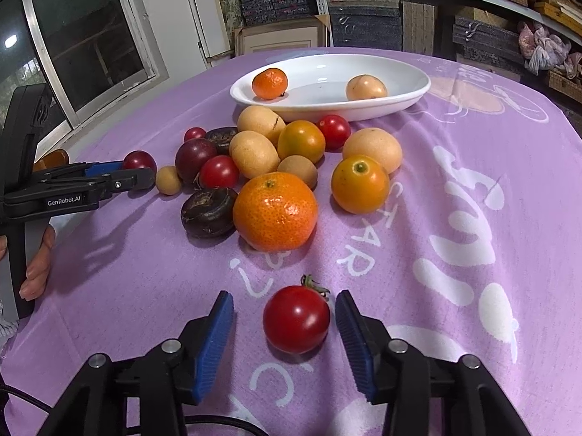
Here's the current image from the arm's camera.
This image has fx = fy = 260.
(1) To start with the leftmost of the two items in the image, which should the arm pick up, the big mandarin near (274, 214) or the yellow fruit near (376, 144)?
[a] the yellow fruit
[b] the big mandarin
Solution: b
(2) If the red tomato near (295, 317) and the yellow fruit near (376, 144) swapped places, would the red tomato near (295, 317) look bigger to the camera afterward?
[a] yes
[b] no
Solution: b
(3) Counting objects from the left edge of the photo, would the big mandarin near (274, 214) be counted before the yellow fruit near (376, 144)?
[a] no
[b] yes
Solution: b
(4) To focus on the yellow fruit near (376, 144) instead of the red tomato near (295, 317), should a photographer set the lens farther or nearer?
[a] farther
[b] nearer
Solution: a
